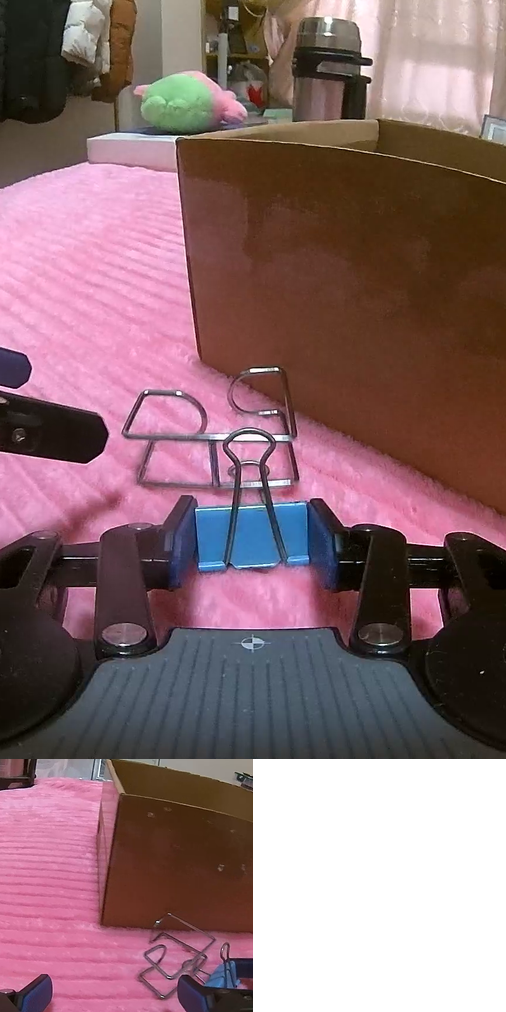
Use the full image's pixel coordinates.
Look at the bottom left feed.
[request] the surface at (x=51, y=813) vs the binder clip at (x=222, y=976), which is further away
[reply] It's the surface at (x=51, y=813).
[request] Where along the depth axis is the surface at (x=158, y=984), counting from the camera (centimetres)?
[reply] The depth is 19.3 centimetres.
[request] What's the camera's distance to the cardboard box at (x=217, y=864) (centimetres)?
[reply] It's about 21.0 centimetres away.
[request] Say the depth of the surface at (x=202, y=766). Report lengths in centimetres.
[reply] Somewhere near 134.5 centimetres.
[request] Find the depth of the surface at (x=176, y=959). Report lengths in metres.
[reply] Somewhere near 0.220 metres.
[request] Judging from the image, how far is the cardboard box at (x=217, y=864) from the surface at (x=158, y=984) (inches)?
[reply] They're about 4.4 inches apart.
